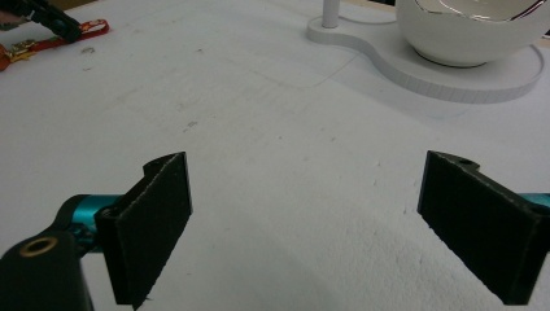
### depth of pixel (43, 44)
38.0 cm

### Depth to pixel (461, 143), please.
22.4 cm

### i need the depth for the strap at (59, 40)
38.7 cm

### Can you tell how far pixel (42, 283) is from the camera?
4.9 cm

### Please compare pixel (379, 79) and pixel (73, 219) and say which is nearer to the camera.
Pixel (73, 219)

